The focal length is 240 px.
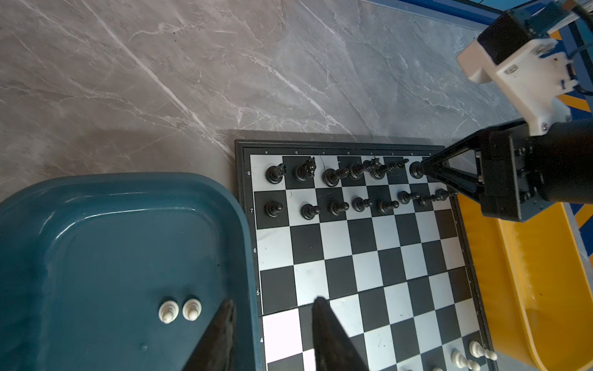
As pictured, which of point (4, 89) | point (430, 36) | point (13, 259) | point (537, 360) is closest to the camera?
point (13, 259)

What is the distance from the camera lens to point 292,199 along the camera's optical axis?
26.2cm

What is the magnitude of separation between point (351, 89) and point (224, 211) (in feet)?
0.838

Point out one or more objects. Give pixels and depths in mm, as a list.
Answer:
- dark blue tray (47, 260): 176 mm

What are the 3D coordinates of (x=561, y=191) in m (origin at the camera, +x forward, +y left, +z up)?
(0.193, -0.187, -0.003)

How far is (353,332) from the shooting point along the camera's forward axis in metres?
0.266

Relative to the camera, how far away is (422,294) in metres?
0.314

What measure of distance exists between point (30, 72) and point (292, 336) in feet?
1.079

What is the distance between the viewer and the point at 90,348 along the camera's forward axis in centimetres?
18.4

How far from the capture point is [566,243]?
398 mm

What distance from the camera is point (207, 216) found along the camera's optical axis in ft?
0.767

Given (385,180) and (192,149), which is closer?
(192,149)

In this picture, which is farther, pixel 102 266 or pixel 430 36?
pixel 430 36

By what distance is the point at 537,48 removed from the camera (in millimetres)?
199

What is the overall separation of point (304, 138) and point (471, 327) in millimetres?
306

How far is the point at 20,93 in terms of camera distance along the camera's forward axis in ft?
0.622

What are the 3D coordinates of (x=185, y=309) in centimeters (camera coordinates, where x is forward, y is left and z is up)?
(21.3, 9.8, -10.1)

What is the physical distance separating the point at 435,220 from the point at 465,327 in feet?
0.410
